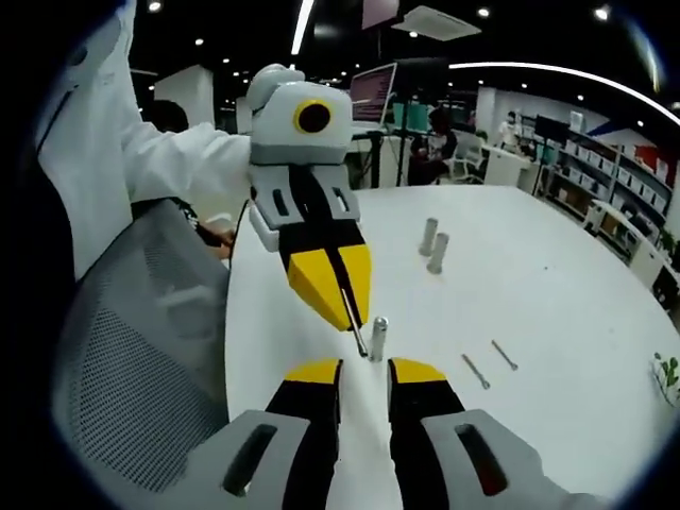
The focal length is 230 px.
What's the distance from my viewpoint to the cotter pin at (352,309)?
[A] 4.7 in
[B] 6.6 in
A
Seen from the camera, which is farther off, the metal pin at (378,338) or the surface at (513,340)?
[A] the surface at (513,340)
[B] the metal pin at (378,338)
A
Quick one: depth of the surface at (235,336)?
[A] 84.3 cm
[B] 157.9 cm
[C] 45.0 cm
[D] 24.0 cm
D
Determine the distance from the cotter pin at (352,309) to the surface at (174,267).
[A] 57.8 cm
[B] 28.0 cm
B
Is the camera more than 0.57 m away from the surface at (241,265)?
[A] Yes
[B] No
B
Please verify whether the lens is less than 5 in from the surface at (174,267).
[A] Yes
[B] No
B
